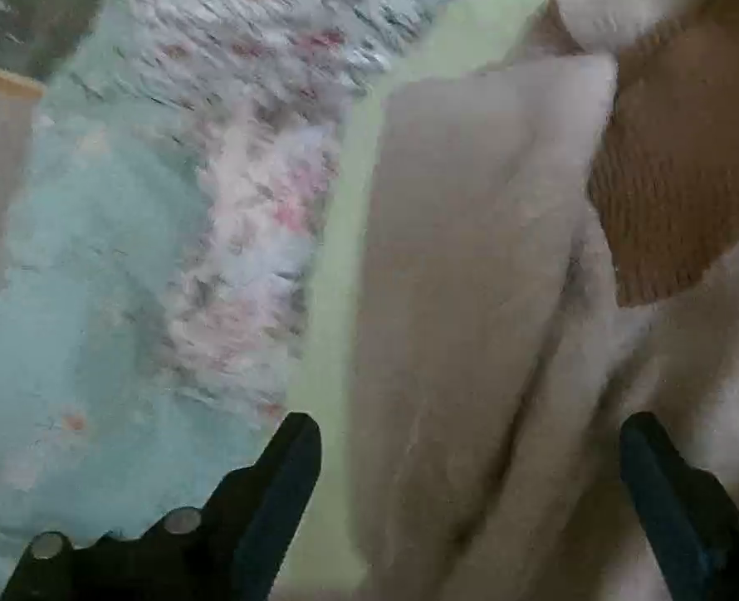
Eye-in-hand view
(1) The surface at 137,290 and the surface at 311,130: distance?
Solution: 13.0 inches
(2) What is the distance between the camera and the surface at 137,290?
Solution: 26.5 inches
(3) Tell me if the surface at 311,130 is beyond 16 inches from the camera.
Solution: Yes
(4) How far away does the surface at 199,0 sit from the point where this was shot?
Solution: 16.7 inches
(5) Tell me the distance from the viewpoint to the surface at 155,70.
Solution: 24.2 inches
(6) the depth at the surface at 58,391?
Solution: 23.7 inches
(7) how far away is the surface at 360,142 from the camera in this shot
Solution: 19.4 inches
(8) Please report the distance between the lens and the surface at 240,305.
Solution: 24.9 inches
